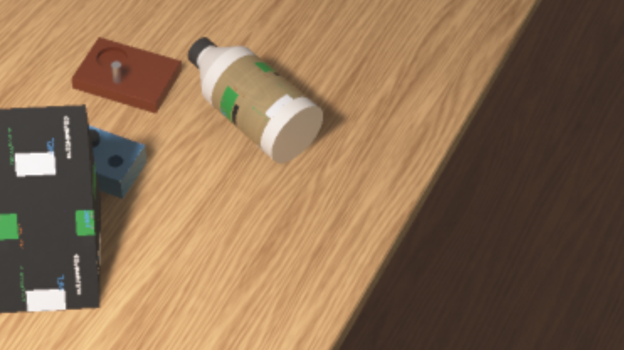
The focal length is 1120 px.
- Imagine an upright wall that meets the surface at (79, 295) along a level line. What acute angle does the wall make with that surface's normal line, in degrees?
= 48
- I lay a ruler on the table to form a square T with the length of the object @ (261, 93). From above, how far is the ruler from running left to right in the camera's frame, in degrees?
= 46
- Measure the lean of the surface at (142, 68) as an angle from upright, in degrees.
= 90
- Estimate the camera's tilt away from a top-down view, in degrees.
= 39
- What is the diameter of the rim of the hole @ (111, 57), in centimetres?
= 3
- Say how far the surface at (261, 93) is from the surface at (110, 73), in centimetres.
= 18
